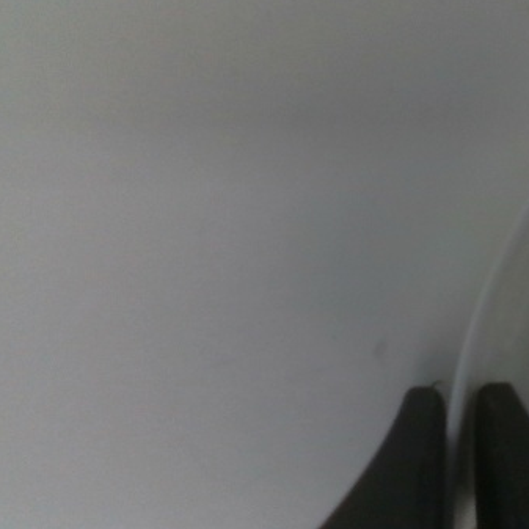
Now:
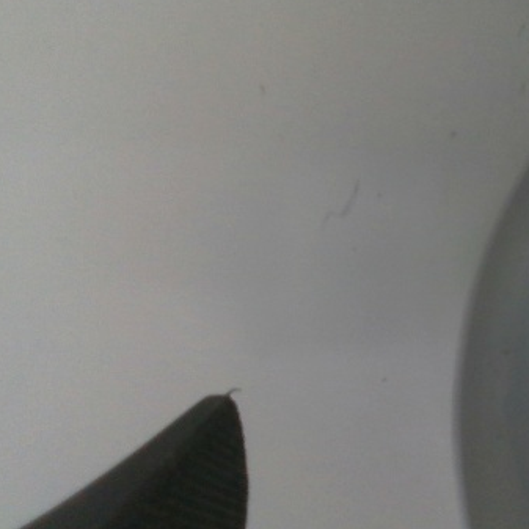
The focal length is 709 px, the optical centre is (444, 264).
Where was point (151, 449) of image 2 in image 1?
on the gripper
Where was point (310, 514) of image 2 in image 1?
out of view
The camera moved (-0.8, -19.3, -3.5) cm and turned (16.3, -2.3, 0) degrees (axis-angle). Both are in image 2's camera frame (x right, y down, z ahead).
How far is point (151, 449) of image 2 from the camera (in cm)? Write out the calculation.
In image 1: it moves with the camera, so can't triangulate
Depth by eye: about 9.6 cm
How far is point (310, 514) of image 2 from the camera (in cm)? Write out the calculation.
In image 1: out of view, so can't triangulate
Depth by eye: about 15.0 cm
